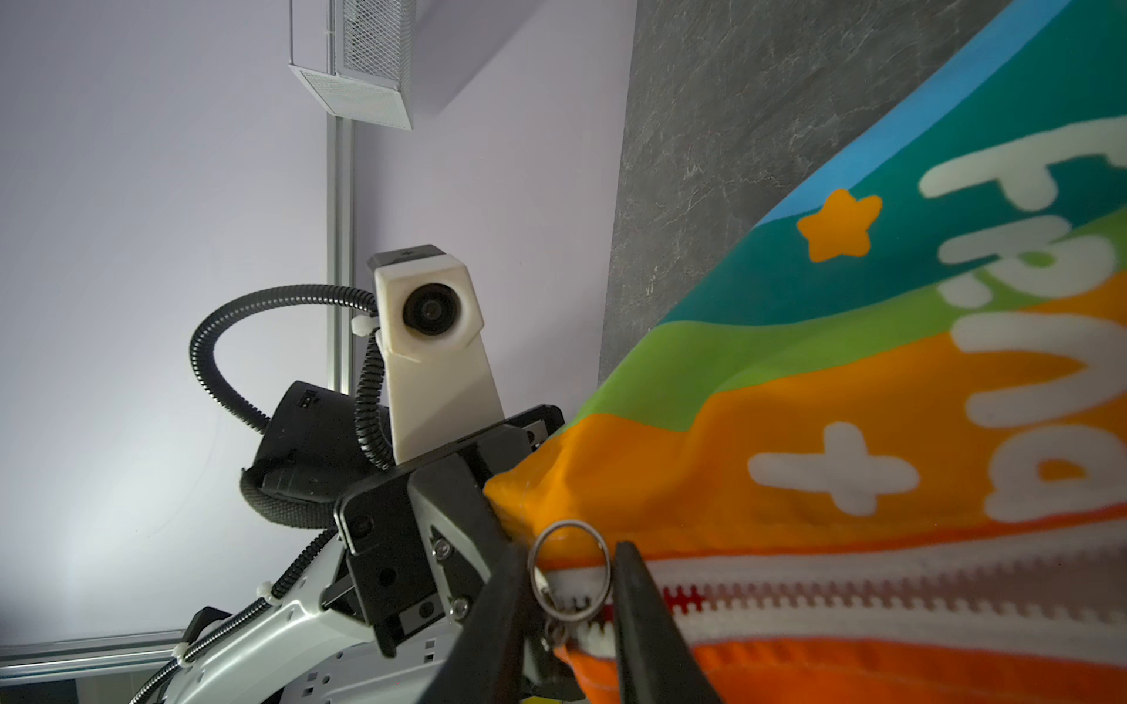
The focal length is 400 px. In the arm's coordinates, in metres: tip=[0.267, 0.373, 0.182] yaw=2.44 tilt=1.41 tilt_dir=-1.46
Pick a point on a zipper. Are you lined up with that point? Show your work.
Zipper: at (853, 594)
Where the gripper would land if lowered straight down: (573, 564)
Gap right in the picture ≈ 0.016 m
Gap up in the picture ≈ -0.006 m
Picture right, in the arm's axes = (cos(yaw), sin(yaw)) = (cos(2.44), sin(2.44)) = (-0.764, 0.645)
Picture up, in the arm's axes = (-sin(yaw), cos(yaw)) = (-0.645, -0.764)
Move = gap right × picture right + gap up × picture up = 0.016 × (-0.764, 0.645) + (-0.006) × (-0.645, -0.764) = (-0.008, 0.015) m
Goal = tip + move = (0.267, 0.373) + (-0.008, 0.015) = (0.259, 0.388) m
Length of the move = √((-0.008)² + 0.015²) = 0.017 m
Lined up (within 0.02 m)? 0.017 < 0.02, so yes
